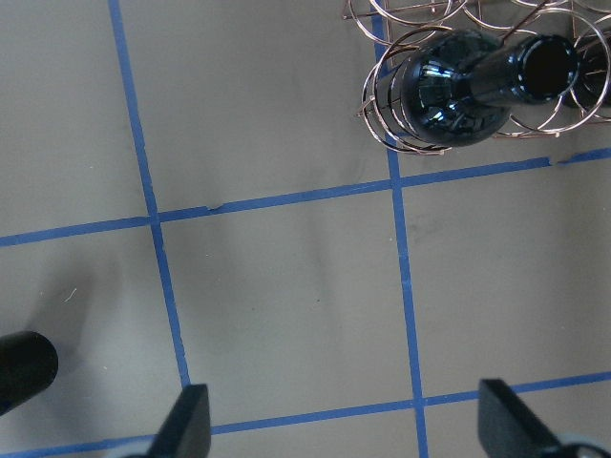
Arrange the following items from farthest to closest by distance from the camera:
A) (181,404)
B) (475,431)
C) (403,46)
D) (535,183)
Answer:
1. (475,431)
2. (535,183)
3. (403,46)
4. (181,404)

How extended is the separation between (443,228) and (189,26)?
31.6 cm

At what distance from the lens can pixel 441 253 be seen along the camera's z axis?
0.453 meters

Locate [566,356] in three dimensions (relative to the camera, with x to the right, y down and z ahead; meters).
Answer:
(0.274, 0.140, 0.473)

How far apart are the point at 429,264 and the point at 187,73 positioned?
0.305m

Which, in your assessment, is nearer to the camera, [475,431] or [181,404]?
[181,404]

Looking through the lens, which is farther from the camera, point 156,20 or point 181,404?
point 156,20

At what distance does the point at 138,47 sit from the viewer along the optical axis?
0.418 metres

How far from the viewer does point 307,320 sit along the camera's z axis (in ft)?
1.521

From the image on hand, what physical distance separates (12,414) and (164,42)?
0.428 m

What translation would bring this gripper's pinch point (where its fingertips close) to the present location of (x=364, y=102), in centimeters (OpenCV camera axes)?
(3.1, -15.7, 18.6)

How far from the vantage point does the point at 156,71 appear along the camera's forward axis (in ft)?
1.384

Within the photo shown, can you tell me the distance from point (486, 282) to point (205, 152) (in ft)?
1.036

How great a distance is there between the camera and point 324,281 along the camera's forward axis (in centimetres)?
45.7

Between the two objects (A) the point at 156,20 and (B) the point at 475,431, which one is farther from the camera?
(B) the point at 475,431

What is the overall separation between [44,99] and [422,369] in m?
0.471

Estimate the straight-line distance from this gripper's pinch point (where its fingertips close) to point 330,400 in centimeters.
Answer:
34.4

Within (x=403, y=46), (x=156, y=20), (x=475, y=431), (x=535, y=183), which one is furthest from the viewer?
(x=475, y=431)

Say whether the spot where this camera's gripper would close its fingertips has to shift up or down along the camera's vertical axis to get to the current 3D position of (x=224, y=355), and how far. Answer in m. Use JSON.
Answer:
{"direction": "down", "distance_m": 0.077}

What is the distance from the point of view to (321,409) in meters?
0.480

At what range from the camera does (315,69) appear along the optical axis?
42.3 centimetres

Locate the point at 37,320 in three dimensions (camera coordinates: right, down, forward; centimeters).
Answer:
(-28.7, 9.9, 46.0)

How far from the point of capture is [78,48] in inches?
16.44

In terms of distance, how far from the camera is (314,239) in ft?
1.476

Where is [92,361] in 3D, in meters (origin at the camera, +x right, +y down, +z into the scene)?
(-0.233, 0.144, 0.468)

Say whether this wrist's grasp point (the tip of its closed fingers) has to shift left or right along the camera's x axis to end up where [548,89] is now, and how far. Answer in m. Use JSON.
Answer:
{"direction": "right", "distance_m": 0.087}

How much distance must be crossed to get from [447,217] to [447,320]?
110mm
